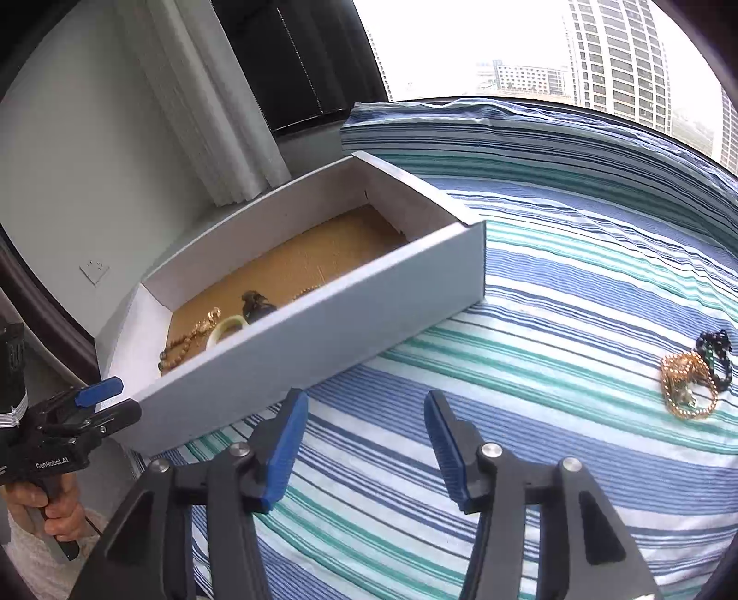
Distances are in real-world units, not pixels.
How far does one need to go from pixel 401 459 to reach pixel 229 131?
0.830m

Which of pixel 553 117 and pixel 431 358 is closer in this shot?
pixel 431 358

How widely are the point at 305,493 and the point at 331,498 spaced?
0.085 ft

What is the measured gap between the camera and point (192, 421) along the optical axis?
0.256 metres

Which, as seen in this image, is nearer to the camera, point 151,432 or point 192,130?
point 151,432

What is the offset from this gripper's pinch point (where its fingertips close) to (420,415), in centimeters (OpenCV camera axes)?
(4.8, 4.8, 10.5)

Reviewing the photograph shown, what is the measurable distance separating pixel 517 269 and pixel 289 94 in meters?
0.837

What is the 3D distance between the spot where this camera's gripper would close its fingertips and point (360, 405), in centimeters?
13.6

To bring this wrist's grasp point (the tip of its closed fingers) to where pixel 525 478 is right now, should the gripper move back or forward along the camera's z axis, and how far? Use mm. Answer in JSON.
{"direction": "back", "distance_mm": 65}

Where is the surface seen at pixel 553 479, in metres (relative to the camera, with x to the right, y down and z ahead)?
(0.058, 0.049, 0.062)

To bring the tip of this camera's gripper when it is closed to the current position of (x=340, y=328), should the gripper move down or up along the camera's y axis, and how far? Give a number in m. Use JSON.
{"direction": "up", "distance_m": 0.028}

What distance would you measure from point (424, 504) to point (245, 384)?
7.52 inches

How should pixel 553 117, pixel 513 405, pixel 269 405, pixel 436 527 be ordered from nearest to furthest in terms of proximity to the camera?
1. pixel 436 527
2. pixel 513 405
3. pixel 269 405
4. pixel 553 117

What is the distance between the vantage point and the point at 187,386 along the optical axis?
0.220m

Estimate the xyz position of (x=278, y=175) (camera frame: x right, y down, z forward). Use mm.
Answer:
(-247, -410, 712)

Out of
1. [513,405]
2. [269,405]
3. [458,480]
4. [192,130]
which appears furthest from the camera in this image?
[192,130]

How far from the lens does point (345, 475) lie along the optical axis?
8.57 inches

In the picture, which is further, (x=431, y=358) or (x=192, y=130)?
(x=192, y=130)

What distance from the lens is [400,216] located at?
36.4 centimetres

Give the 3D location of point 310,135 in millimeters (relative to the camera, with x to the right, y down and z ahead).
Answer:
(-143, -480, 623)

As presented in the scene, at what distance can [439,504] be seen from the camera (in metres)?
0.182

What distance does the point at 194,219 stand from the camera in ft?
2.843

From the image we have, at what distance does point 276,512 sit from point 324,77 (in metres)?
0.927

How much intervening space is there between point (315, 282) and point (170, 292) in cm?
31.4

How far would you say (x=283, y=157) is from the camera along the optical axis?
2.330 ft

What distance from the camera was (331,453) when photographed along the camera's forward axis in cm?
23.5

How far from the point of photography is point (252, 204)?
1.376 ft
